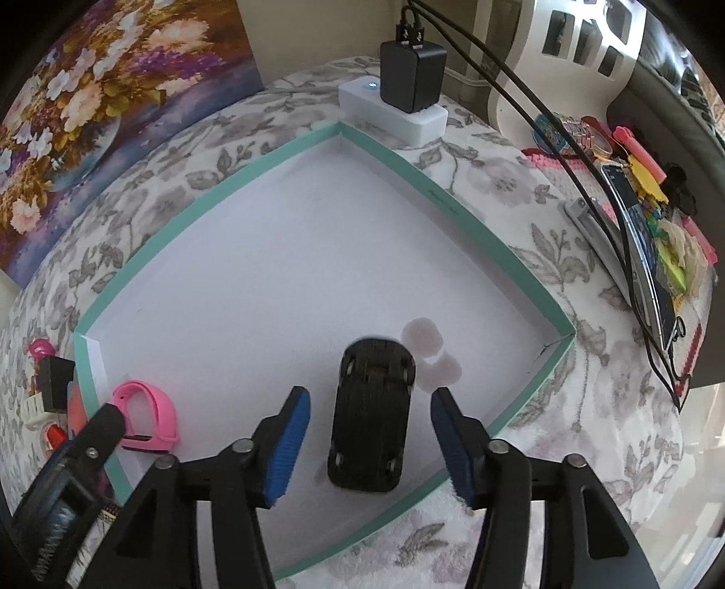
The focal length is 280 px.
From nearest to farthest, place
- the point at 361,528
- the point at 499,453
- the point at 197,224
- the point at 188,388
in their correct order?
the point at 499,453 → the point at 361,528 → the point at 188,388 → the point at 197,224

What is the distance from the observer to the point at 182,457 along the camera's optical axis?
137mm

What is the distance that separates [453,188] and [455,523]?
238mm

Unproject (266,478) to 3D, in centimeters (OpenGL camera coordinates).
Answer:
(-2.8, -4.5, -6.5)

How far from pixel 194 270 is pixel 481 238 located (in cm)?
20.2

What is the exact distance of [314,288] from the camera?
6.70 inches

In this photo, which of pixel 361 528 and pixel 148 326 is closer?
pixel 361 528

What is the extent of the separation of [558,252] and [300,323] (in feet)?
0.663

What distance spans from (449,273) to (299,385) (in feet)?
0.377

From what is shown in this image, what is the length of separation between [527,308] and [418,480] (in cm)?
12.3

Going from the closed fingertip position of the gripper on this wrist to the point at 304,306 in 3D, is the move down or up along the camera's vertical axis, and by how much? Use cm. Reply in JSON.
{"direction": "up", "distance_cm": 4.5}

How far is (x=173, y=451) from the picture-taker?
13.8cm

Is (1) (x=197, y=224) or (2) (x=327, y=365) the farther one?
(1) (x=197, y=224)

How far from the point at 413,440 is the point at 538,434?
0.269 ft

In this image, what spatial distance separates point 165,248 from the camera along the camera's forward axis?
0.169 metres

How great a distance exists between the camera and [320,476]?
0.445 feet

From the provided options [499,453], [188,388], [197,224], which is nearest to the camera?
[499,453]

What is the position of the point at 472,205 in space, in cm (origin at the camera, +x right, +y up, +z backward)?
(8.2, 8.9, -19.4)

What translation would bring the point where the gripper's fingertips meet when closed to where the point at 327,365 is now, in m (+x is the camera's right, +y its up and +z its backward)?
(-0.024, 0.010, -0.026)

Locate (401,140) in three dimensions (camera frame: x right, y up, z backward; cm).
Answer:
(3.1, 16.7, -22.0)

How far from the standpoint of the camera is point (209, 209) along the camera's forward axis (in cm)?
17.5

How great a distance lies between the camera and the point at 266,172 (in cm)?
18.5

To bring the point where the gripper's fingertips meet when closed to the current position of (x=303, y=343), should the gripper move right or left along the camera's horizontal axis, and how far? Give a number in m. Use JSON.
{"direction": "left", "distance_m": 0.038}

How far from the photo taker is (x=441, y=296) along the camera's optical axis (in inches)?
6.56

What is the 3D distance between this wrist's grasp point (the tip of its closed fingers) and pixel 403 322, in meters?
0.052

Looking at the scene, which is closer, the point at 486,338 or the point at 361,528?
the point at 361,528

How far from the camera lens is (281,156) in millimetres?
182
